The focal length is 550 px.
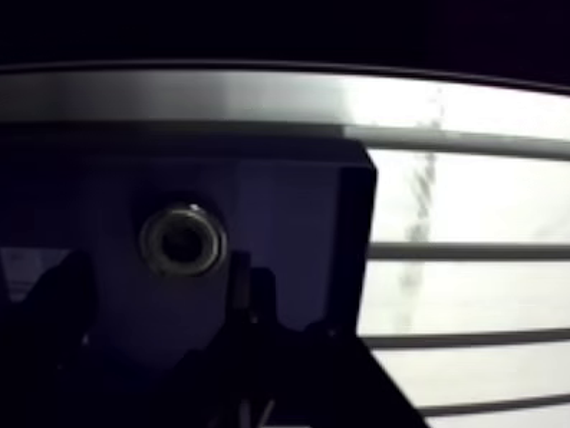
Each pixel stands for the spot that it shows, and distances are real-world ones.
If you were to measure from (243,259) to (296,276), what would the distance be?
6.3 centimetres

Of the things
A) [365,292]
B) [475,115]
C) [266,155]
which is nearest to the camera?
[266,155]

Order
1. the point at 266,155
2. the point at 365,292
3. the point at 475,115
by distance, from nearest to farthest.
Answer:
the point at 266,155
the point at 475,115
the point at 365,292

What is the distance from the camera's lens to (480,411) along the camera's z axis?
0.930 feet

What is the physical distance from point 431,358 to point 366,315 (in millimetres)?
46

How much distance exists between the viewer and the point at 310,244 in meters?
0.222

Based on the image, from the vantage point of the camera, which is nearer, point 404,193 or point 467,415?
point 404,193

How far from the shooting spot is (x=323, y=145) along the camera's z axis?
0.197 m

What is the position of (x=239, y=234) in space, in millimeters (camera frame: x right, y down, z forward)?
(-18, 8, 219)

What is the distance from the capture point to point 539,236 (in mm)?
234

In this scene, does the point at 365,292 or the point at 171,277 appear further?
the point at 365,292

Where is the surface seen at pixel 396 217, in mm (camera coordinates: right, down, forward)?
(47, 1, 227)

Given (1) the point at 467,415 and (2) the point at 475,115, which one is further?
(1) the point at 467,415

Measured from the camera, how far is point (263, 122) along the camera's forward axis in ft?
0.679

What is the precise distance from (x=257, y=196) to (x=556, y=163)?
0.130m

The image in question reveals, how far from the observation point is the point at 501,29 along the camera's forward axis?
0.640 feet

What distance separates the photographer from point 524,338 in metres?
0.262

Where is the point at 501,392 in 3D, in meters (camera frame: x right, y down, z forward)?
(0.120, 0.098, 0.276)

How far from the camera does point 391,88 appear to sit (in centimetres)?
20.3

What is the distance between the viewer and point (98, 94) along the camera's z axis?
19.8 centimetres

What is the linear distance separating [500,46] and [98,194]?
169mm

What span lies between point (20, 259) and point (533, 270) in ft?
0.766

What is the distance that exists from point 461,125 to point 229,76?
9.3cm
